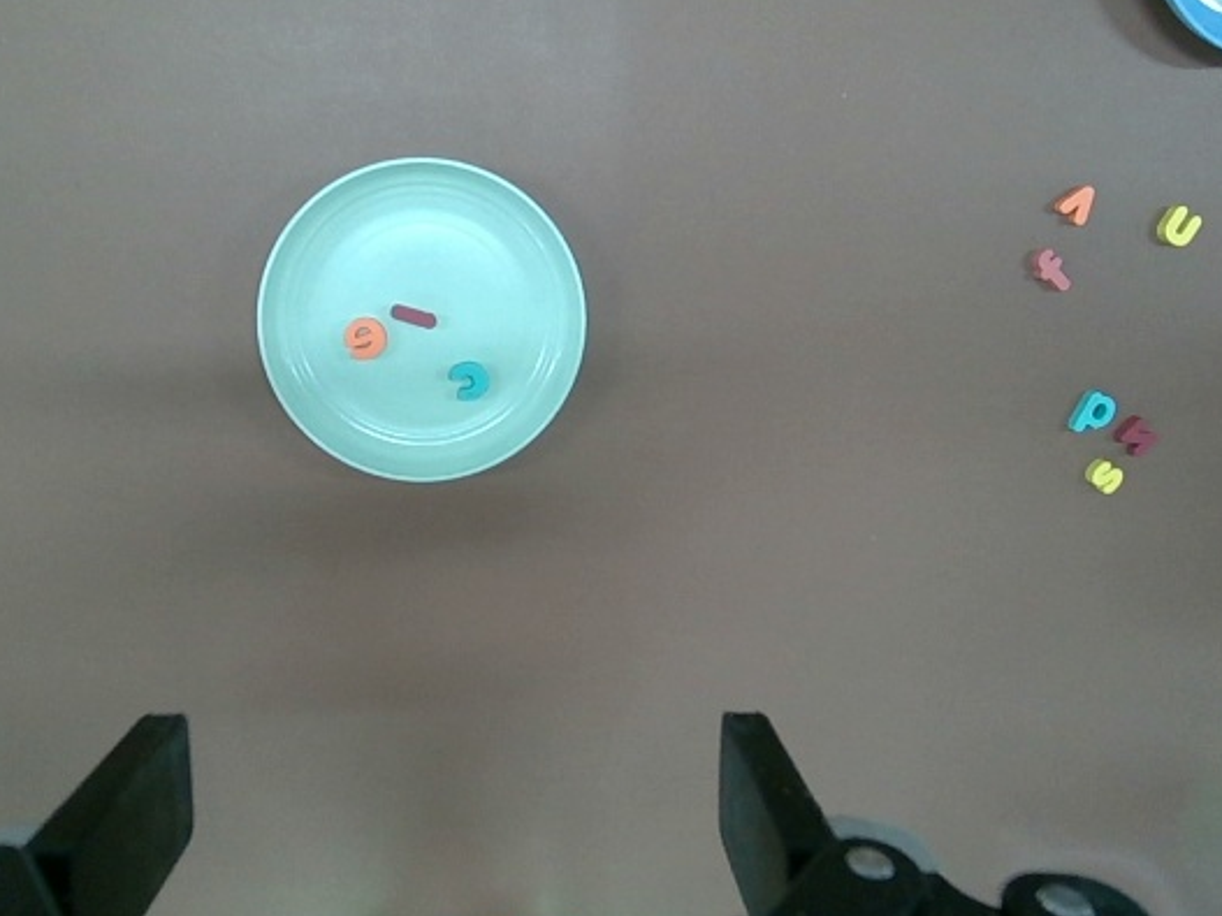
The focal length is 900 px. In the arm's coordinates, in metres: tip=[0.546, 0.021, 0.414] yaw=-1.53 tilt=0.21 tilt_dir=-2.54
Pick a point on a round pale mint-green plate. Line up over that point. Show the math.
Round pale mint-green plate: at (439, 237)
Where the gripper would land: (422, 322)
Offset right in the picture ≈ 0.012 m
Offset up in the picture ≈ 0.053 m
Picture right, in the arm's axes = (cos(yaw), sin(yaw)) = (cos(-1.53), sin(-1.53)) = (0.041, -0.999)
Picture up, in the arm's axes = (-sin(yaw), cos(yaw)) = (0.999, 0.041)
Move = offset right × picture right + offset up × picture up = 0.012 × (0.041, -0.999) + 0.053 × (0.999, 0.041) = (0.053, -0.010) m
Goal = tip + move = (0.546, 0.021) + (0.053, -0.010) = (0.599, 0.011) m
Length of the move = √(0.053² + (-0.010)²) = 0.054 m
Lined up already (within 0.02 m)? 0.054 ≥ 0.02, so no
